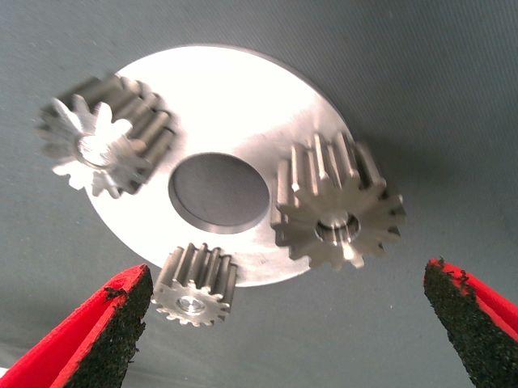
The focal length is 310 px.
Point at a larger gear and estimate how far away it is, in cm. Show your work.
Pixel: (336, 212)
Endpoints: (276, 244), (377, 169)
Span in the image = √((377 − 276)² + (244 − 169)²) = 126 px
Physical span ≈ 4.7 cm
Distance = focal length × physical span ÷ span in the image = 310 × 4.7 ÷ 126 = 11.6 cm
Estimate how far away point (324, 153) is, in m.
0.121
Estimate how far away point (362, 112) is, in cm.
13.1
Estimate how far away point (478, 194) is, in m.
0.151
